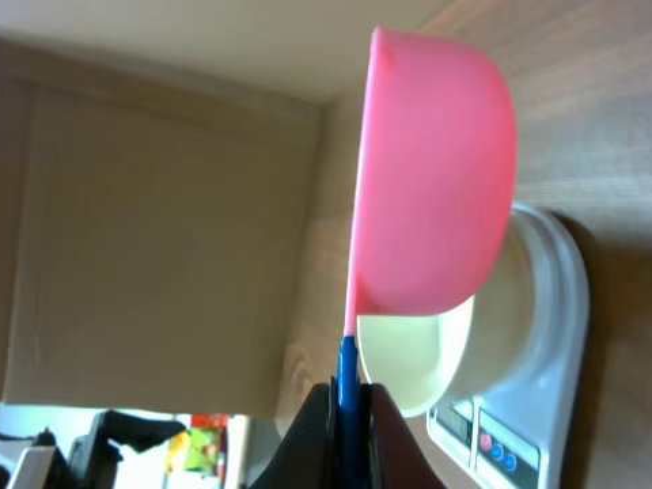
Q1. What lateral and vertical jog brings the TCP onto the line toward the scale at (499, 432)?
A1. Right: 0.107 m; down: 0.188 m.

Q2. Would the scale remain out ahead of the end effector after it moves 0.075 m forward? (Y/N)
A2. Y.

